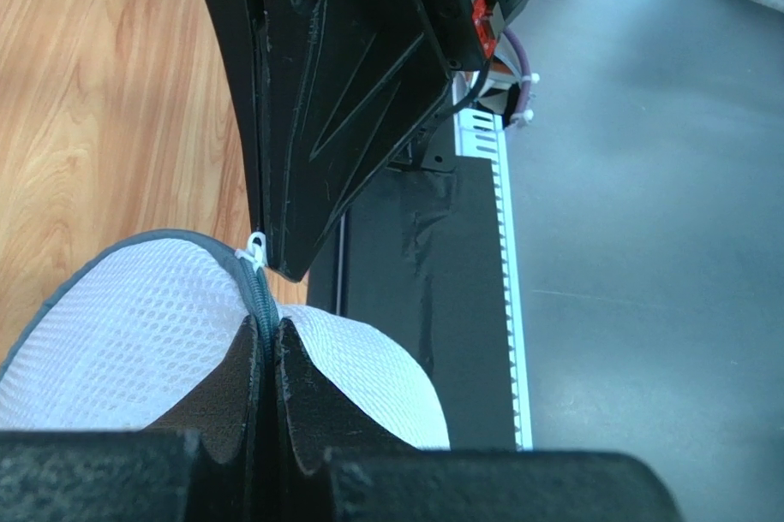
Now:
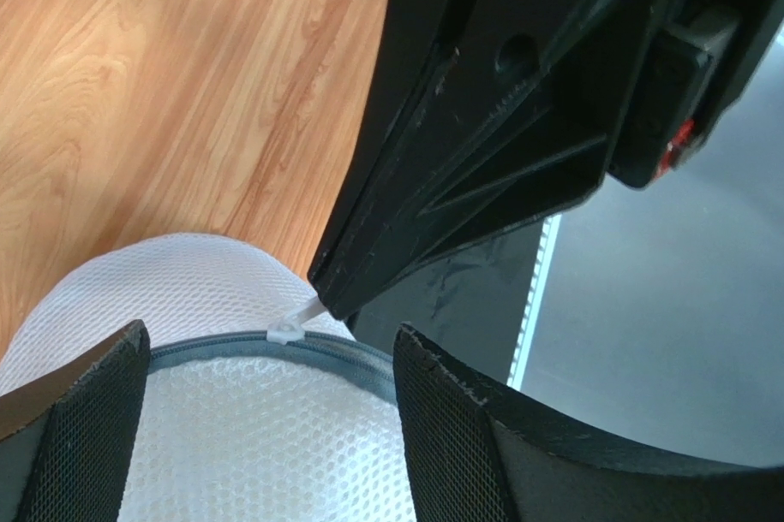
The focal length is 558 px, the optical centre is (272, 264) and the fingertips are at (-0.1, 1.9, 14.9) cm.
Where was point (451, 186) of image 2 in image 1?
[327, 124]
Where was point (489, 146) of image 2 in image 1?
[342, 81]
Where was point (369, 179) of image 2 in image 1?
[258, 143]
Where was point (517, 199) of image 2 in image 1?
[395, 120]
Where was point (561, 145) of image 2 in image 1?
[395, 57]
